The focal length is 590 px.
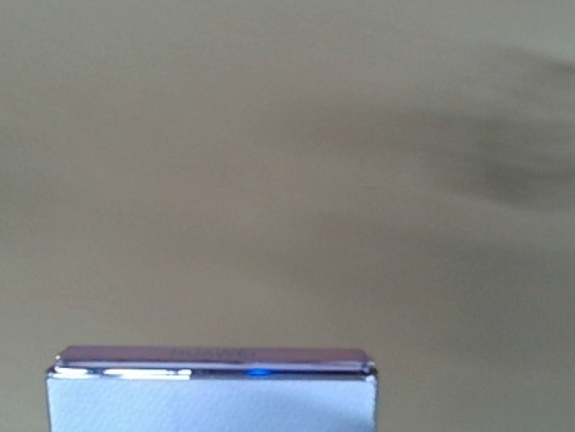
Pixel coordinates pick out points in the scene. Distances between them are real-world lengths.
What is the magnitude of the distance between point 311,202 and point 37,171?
8.15 inches

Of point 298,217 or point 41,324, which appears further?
point 41,324

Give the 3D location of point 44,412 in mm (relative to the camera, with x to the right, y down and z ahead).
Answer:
(-226, 183, 526)

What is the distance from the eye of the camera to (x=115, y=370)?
130mm

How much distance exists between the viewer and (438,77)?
40.9cm

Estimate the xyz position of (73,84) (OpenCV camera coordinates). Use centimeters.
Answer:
(-15.0, -9.1, 41.4)

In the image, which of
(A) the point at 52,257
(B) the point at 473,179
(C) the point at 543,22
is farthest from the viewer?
(A) the point at 52,257

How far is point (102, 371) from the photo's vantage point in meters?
0.130

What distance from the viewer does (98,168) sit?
1.433 ft

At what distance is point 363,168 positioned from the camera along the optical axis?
0.433 meters

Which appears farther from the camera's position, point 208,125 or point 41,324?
point 41,324

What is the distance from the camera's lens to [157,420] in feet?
0.425

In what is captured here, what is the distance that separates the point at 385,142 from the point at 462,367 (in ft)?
0.683

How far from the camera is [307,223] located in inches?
17.72

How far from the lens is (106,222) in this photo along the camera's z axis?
45.2 centimetres

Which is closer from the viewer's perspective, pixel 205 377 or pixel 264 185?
pixel 205 377

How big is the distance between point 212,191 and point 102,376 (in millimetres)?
317

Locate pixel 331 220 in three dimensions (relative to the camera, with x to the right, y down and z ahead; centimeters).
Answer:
(3.3, 0.4, 44.9)

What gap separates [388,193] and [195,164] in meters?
0.142

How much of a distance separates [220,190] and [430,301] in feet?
0.621

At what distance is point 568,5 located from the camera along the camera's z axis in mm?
392

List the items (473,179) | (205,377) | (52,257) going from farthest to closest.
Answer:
1. (52,257)
2. (473,179)
3. (205,377)

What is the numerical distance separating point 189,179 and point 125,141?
5.3 centimetres
